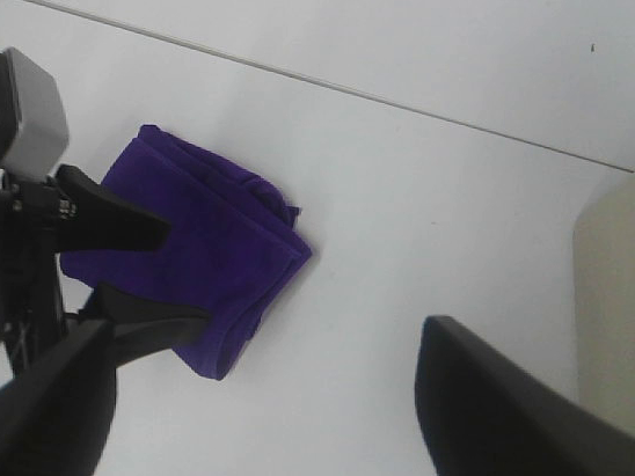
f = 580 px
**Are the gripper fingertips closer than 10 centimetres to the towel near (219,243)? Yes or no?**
no

